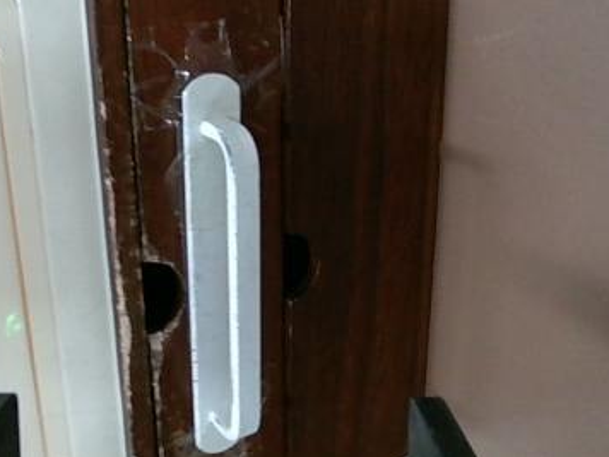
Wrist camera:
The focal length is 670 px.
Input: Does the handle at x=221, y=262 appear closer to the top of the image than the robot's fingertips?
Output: yes
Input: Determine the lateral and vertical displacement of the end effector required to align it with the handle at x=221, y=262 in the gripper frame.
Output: left by 0.6 cm and down by 2.7 cm
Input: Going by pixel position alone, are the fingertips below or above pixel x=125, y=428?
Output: above
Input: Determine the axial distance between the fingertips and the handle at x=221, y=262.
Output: 16.8 cm
